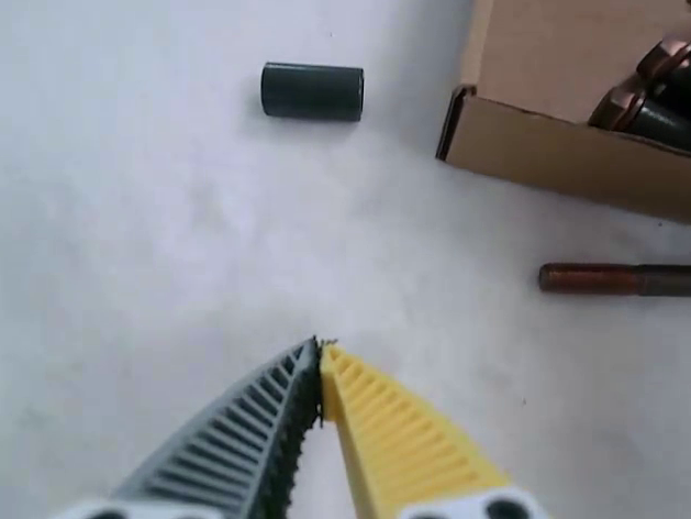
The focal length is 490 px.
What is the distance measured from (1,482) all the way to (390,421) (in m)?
0.12

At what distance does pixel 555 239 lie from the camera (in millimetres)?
157

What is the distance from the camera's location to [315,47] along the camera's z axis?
7.09 inches

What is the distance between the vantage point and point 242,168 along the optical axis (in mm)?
168

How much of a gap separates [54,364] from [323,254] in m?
0.09

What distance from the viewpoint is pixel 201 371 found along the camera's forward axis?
0.15 metres

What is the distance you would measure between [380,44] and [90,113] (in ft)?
0.35

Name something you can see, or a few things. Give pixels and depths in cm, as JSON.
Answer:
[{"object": "loose copper bolt", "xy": [620, 279], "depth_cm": 14.9}]

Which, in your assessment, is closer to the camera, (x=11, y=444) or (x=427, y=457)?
(x=427, y=457)

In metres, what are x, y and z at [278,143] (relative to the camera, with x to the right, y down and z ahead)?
(-0.023, -0.040, 0.170)

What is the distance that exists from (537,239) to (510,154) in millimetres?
28

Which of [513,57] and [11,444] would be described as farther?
[513,57]

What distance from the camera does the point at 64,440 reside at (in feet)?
0.47

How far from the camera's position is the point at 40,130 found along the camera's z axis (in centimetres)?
17.4

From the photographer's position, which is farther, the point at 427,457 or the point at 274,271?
the point at 274,271

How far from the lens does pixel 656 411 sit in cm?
14.2

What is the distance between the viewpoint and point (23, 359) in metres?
0.15

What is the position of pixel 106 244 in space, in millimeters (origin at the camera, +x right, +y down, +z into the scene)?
(-78, -5, 163)
